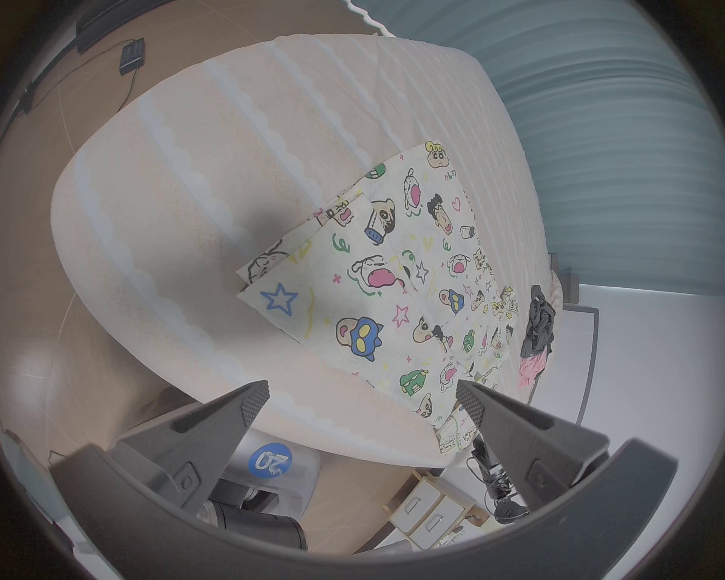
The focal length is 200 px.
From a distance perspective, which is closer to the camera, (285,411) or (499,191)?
(285,411)

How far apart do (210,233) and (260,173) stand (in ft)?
0.211

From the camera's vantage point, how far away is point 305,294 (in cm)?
14.6

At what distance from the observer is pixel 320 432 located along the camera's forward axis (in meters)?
0.178

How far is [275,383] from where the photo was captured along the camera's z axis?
0.151m

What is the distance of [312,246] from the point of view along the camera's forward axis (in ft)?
0.463

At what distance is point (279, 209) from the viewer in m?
0.149

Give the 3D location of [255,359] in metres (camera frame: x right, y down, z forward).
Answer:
(-0.086, 0.056, 0.141)

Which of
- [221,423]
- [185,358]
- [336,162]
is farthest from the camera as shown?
[336,162]

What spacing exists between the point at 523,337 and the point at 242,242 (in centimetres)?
94.5

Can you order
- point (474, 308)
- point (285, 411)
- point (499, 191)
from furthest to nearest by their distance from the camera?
point (499, 191) > point (474, 308) > point (285, 411)

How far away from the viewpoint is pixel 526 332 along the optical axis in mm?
678

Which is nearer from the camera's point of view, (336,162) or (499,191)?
(336,162)

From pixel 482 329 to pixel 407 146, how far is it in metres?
0.370

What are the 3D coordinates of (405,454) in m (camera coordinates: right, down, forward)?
(0.074, 0.278, 0.265)

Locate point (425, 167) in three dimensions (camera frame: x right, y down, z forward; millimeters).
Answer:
(91, -173, 244)

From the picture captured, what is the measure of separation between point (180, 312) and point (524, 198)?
41.00 inches

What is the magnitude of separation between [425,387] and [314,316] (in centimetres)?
20.2

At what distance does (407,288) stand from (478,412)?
0.149 m

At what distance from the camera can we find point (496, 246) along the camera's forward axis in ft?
1.340

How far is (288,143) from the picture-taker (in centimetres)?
14.8

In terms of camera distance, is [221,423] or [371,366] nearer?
[221,423]

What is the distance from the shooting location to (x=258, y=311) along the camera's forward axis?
0.143 meters
